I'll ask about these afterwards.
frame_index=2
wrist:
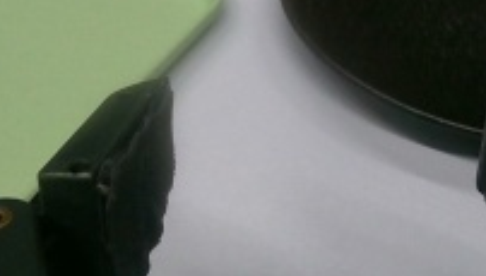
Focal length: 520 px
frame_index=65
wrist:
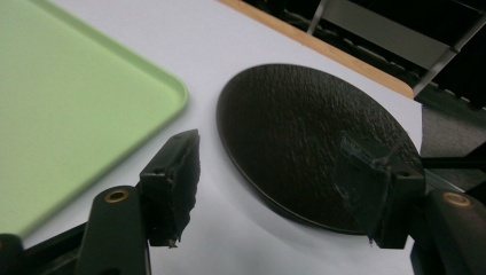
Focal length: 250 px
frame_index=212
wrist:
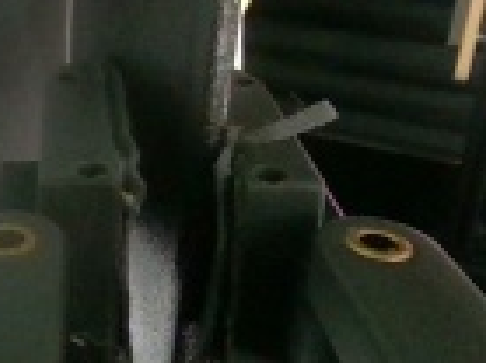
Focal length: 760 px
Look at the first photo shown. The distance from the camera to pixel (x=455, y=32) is 251 mm.
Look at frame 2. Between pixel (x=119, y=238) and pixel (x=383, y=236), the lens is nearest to pixel (x=119, y=238).
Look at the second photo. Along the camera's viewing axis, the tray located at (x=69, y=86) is 229 mm out.
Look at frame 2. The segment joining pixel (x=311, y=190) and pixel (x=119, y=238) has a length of 131 mm.
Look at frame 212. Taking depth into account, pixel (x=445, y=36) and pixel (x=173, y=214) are 1878 mm apart.
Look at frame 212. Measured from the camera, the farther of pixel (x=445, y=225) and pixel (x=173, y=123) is pixel (x=445, y=225).
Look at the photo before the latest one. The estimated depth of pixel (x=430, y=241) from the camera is 62 mm.
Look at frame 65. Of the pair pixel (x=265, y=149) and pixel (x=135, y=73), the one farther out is pixel (x=135, y=73).
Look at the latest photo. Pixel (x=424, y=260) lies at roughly 76 mm from the camera.
